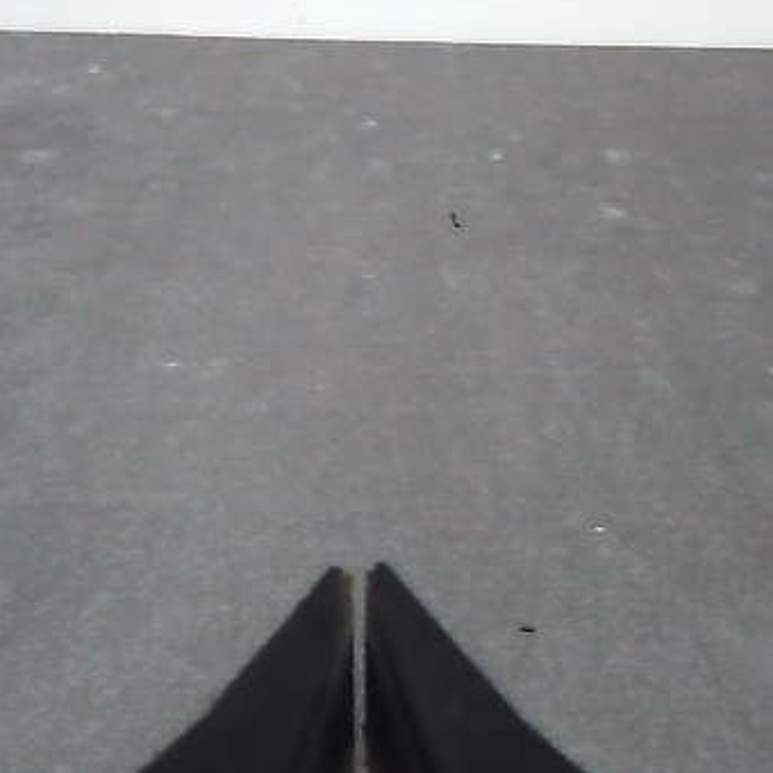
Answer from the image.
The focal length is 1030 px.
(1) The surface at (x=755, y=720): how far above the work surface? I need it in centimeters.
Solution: 0.0
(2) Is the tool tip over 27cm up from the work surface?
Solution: Nope.
